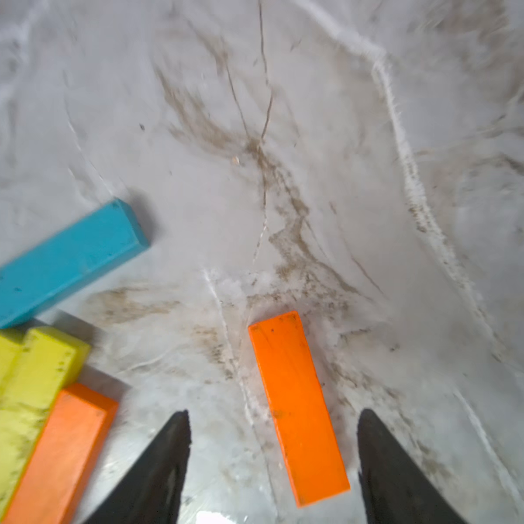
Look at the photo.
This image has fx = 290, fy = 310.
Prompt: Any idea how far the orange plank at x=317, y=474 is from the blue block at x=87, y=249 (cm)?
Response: approximately 16.9 centimetres

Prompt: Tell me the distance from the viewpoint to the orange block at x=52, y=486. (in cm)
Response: approximately 15.6 centimetres

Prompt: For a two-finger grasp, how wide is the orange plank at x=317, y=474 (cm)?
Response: approximately 2.8 centimetres

